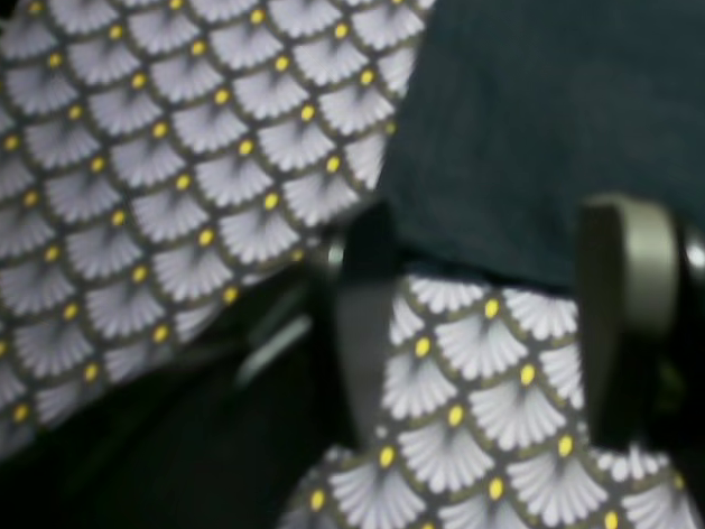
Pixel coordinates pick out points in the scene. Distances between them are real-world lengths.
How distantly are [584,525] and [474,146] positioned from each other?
0.467 feet

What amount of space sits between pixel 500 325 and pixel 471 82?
0.100 meters

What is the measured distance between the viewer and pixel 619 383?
0.278ft

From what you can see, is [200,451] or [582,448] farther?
[582,448]

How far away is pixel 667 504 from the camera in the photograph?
0.178 meters

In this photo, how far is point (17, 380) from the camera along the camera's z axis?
10.39 inches

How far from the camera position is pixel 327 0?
0.276 meters

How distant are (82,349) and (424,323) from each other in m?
0.132

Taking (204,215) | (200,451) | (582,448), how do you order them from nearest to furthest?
1. (200,451)
2. (582,448)
3. (204,215)

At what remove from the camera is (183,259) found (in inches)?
10.21

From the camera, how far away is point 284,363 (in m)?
0.089

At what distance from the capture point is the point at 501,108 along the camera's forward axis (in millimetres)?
235

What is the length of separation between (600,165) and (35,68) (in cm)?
24.9

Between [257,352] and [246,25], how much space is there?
0.765ft

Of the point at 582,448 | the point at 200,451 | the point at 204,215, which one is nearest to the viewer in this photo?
the point at 200,451

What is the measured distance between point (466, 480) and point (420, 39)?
175mm

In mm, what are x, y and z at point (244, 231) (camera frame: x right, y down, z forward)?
(-40, -13, 255)

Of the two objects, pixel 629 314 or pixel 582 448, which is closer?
pixel 629 314

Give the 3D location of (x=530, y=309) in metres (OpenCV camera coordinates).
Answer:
(0.064, 0.016, 0.211)

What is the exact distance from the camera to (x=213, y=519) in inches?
2.98

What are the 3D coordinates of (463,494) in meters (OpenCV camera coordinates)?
(0.037, 0.077, 0.199)

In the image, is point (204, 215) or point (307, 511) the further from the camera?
point (204, 215)

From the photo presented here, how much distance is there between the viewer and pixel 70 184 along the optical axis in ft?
0.931
